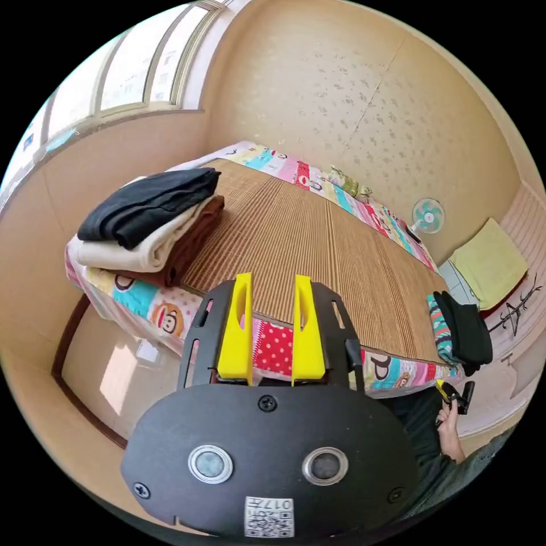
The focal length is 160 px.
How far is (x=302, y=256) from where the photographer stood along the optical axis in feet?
1.45

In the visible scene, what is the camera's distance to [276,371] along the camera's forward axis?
25.2 cm

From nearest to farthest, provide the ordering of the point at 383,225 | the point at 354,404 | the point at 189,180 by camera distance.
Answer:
the point at 354,404, the point at 189,180, the point at 383,225

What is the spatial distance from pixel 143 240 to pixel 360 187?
1493 mm

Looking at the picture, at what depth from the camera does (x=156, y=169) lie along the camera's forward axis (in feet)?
2.72

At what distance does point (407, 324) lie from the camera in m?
0.43

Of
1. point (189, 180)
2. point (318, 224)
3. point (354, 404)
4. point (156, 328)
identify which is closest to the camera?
point (354, 404)

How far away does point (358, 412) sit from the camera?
0.133ft

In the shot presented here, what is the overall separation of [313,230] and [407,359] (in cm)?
52.8

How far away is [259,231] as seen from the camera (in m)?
0.45

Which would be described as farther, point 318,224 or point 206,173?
point 318,224

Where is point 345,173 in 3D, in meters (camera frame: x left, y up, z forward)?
(-0.631, 0.948, 1.190)

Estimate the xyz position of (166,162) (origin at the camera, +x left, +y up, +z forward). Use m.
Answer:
(0.860, 0.905, 0.881)

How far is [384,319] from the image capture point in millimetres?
408

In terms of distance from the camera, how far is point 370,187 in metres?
1.20

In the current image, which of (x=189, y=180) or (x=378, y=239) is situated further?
(x=378, y=239)

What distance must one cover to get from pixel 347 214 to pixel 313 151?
0.85 metres

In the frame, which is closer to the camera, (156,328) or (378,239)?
(156,328)

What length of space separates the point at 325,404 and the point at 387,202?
1785 millimetres

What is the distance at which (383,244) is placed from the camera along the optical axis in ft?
2.42

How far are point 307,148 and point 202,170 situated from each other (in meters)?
1.23

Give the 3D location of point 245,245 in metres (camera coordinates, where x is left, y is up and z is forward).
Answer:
(0.076, 0.082, 0.398)

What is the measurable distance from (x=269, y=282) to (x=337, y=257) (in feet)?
0.88
